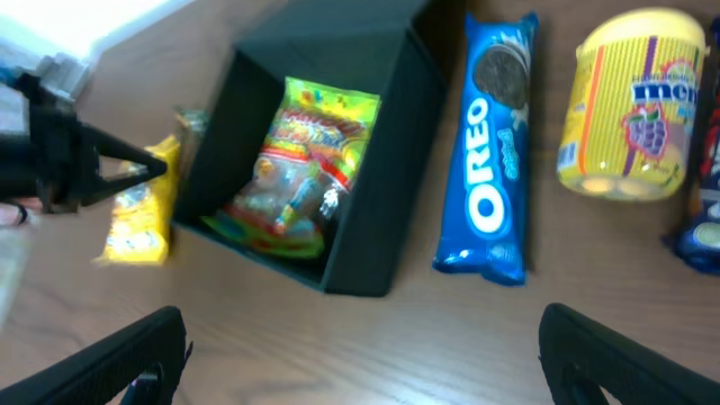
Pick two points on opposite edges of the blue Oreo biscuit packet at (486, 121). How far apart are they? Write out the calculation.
Real size ≈ 16.3 cm
Edge pixels: (479, 272), (491, 24)
Size in the image = sqrt((491 - 479)^2 + (272 - 24)^2) = 248 px
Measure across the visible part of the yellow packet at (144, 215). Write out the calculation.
Real size ≈ 17.8 cm
Edge pixels: (129, 264), (170, 136)
Size in the image = sqrt((170 - 129)^2 + (264 - 136)^2) = 134 px
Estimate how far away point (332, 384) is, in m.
0.29
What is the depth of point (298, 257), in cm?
29.1
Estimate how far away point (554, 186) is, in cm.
23.6
